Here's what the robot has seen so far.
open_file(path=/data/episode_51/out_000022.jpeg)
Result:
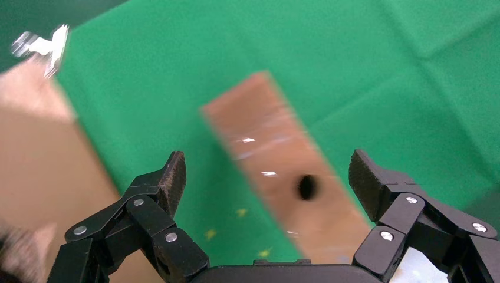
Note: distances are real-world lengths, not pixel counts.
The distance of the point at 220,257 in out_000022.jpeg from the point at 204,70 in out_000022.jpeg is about 0.303 m.
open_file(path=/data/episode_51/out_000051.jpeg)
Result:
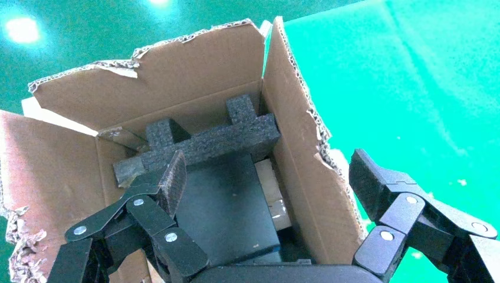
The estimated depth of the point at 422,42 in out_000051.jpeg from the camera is 0.485 m.
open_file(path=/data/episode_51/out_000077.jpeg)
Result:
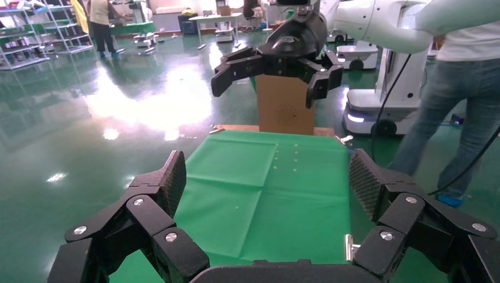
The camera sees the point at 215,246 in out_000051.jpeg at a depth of 0.422 m.
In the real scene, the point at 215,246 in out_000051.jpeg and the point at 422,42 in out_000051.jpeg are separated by 0.533 m, point to point.
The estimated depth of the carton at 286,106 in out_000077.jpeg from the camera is 1.630 m.
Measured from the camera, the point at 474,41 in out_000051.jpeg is 0.481 m away.
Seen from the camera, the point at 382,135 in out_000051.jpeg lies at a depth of 0.460 m.
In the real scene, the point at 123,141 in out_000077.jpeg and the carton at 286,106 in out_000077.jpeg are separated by 1.636 m, point to point.
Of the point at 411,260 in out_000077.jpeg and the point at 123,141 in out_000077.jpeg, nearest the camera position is the point at 411,260 in out_000077.jpeg.
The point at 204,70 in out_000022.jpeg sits 0.406 m from the camera.
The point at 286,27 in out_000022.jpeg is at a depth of 0.416 m.
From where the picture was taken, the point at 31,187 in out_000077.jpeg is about 1.893 m away.
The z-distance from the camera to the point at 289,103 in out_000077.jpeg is 1.613 m.
